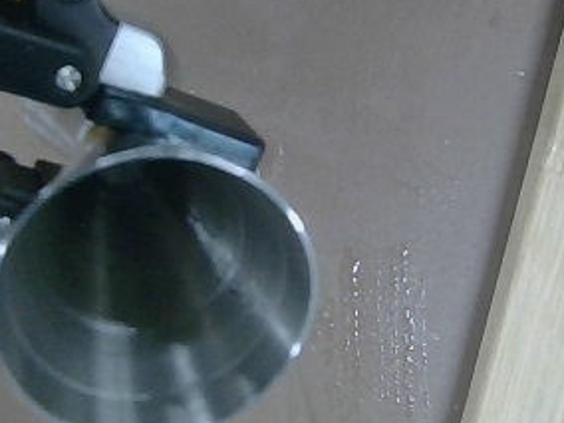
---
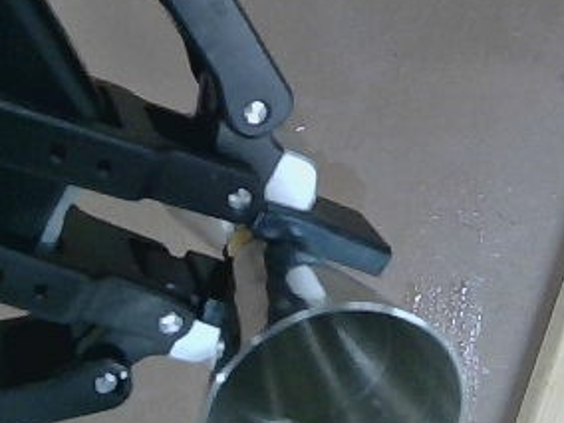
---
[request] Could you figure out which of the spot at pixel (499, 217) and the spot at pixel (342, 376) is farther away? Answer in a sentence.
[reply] My answer is the spot at pixel (499, 217).
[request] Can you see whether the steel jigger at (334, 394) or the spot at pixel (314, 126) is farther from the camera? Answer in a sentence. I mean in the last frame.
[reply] I'd go with the spot at pixel (314, 126).
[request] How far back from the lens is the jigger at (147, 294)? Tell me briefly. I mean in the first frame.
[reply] 21.0 centimetres.
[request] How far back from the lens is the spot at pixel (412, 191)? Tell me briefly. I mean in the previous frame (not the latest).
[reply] Roughly 39.9 centimetres.
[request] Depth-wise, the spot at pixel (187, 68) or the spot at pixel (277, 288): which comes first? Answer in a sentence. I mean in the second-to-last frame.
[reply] The spot at pixel (277, 288) sits closer.
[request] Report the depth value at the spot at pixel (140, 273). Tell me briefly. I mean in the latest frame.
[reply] Roughly 19.2 centimetres from the viewpoint.
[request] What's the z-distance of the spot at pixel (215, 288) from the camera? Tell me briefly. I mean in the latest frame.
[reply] Looks like 20.2 centimetres.
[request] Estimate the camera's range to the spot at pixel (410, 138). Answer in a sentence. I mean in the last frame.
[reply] It's 40.8 centimetres away.
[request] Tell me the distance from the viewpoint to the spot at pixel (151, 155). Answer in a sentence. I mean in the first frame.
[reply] The camera is 16.6 centimetres from the spot at pixel (151, 155).
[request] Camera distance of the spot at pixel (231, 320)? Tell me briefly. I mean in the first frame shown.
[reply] Roughly 20.3 centimetres.
